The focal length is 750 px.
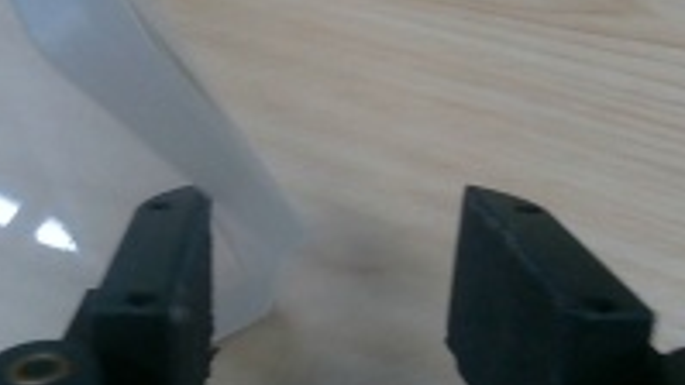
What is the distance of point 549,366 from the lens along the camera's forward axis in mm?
77

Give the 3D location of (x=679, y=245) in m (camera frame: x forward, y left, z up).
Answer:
(0.157, -0.067, -0.011)

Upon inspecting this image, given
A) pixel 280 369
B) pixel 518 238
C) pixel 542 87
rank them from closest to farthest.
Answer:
pixel 518 238 → pixel 280 369 → pixel 542 87

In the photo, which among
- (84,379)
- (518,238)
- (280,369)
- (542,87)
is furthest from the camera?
(542,87)

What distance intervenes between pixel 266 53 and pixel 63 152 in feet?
0.17

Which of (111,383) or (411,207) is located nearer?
(111,383)

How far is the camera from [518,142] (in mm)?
168

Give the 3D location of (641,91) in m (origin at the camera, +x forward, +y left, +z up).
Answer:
(0.179, -0.067, 0.023)

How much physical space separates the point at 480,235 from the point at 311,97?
0.08m

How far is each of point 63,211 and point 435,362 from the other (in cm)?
7.8

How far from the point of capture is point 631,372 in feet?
0.25

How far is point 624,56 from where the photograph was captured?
7.26 inches

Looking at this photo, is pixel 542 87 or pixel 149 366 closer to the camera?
pixel 149 366

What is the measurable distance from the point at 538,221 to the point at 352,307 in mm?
58

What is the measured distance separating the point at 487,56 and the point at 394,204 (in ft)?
0.16

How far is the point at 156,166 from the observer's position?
0.16m

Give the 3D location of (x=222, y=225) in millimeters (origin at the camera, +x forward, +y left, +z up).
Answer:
(144, 24, -6)

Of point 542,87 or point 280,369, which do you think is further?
point 542,87

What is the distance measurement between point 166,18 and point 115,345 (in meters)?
0.13

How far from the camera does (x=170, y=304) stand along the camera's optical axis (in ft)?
0.23

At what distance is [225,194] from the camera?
15.0 centimetres

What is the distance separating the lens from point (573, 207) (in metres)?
0.16

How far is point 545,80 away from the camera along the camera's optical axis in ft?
0.58
